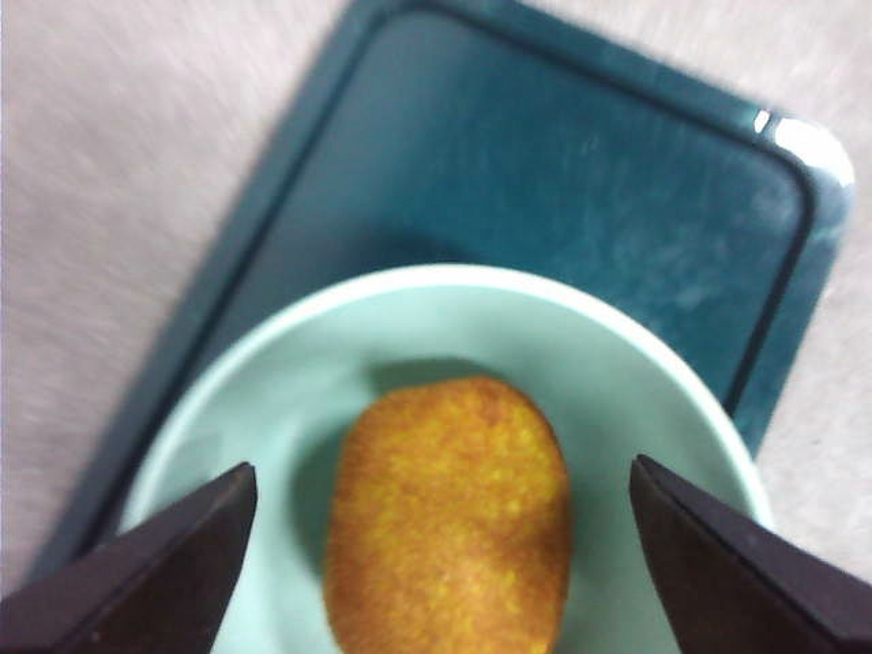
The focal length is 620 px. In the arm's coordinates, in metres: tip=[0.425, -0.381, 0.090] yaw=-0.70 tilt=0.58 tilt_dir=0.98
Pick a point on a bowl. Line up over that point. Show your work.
Bowl: at (277, 402)
Going straight down, the gripper lands at: (456, 474)
Offset right in the image ≈ -0.044 m
Offset up in the image ≈ 0.018 m
Image right, in the arm's axes = (cos(yaw), sin(yaw)) = (cos(-0.70), sin(-0.70)) = (0.765, -0.644)
Image up, in the arm's axes = (-sin(yaw), cos(yaw)) = (0.644, 0.765)
Move = offset right * image right + offset up * image up = -0.044 * (0.765, -0.644) + 0.018 * (0.644, 0.765) = (-0.022, 0.042) m
Target = tip + move = (0.425, -0.381) + (-0.022, 0.042) = (0.403, -0.339) m
Length of the move = sqrt((-0.022)^2 + 0.042^2) = 0.047 m
Lined up to begin with (within 0.02 m)? 0.047 >= 0.02, so no
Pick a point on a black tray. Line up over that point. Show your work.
Black tray: at (480, 132)
Going straight down, the gripper lands at: (456, 474)
Offset right in the image ≈ 0.007 m
Offset up in the image ≈ 0.101 m
Image right, in the arm's axes = (cos(yaw), sin(yaw)) = (cos(-0.70), sin(-0.70)) = (0.765, -0.644)
Image up, in the arm's axes = (-sin(yaw), cos(yaw)) = (0.644, 0.765)
Move = offset right * image right + offset up * image up = 0.007 * (0.765, -0.644) + 0.101 * (0.644, 0.765) = (0.070, 0.073) m
Target = tip + move = (0.425, -0.381) + (0.070, 0.073) = (0.495, -0.308) m
Length of the move = sqrt(0.070^2 + 0.073^2) = 0.101 m
Lined up to begin with (within 0.02 m)? 0.101 >= 0.02, so no
